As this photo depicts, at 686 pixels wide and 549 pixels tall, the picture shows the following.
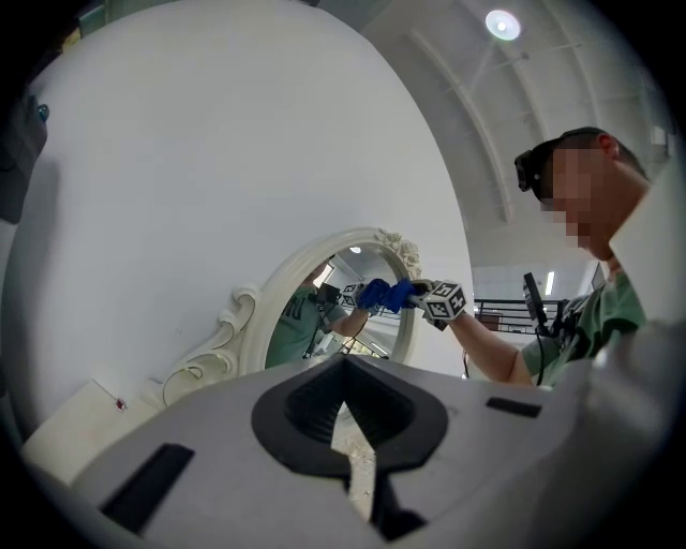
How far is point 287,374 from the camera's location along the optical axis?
0.252 feet

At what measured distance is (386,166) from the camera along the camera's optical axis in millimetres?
568

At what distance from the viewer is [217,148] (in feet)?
0.816

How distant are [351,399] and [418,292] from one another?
17.51 inches

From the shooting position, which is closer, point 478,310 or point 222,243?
point 222,243

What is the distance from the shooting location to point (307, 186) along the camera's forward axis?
374 millimetres

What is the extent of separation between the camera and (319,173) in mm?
395

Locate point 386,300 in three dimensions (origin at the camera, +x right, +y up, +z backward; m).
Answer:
(0.125, -0.076, -0.455)

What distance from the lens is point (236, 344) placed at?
0.254 meters

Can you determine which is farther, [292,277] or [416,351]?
[416,351]

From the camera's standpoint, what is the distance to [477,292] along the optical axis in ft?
14.019

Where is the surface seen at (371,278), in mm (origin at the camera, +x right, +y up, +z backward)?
(92, -12, -522)

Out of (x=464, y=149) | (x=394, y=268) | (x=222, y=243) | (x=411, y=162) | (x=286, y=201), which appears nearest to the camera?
(x=222, y=243)

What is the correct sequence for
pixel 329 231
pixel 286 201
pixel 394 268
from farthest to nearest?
pixel 394 268, pixel 329 231, pixel 286 201

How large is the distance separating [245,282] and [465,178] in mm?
5450

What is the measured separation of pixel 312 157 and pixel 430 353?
946mm

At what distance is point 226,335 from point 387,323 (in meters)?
0.491

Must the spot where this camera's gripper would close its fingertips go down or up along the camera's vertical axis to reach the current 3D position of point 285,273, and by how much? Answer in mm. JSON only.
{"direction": "up", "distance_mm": 54}

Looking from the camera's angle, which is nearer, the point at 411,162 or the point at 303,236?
the point at 303,236

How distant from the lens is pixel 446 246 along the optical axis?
0.891 metres

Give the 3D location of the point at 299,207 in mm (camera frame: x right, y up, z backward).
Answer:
(-103, 160, -362)

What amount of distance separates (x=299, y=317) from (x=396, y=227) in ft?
1.488

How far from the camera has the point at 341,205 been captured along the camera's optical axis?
0.431m

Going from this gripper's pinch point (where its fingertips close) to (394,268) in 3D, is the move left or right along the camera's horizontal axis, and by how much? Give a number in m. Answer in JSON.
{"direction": "right", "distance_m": 0.177}

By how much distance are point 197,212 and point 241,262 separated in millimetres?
134

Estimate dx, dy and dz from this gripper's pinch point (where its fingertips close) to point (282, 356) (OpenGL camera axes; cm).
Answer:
(-14.7, -13.6, -22.7)

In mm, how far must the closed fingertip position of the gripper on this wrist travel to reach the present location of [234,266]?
289
